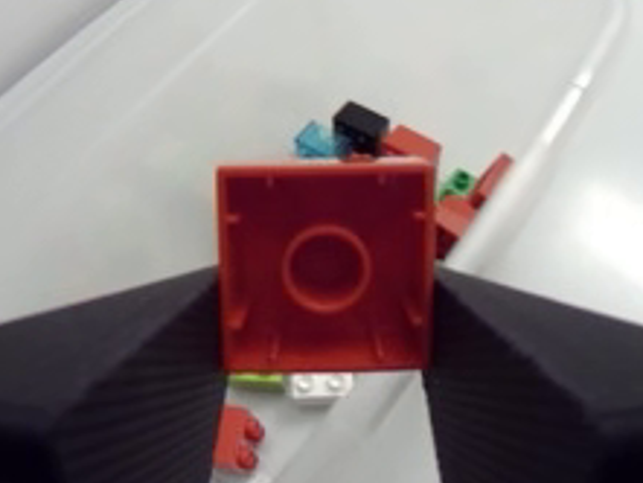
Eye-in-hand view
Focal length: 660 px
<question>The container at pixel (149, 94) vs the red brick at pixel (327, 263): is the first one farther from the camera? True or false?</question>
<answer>true</answer>
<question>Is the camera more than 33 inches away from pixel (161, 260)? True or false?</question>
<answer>false</answer>
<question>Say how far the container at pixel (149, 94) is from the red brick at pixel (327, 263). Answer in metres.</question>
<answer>0.225 metres</answer>
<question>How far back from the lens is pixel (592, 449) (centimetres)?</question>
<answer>4.2 centimetres</answer>
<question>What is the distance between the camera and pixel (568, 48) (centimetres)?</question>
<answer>27.8 centimetres</answer>
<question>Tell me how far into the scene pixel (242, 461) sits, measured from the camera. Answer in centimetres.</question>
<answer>32.9 centimetres</answer>
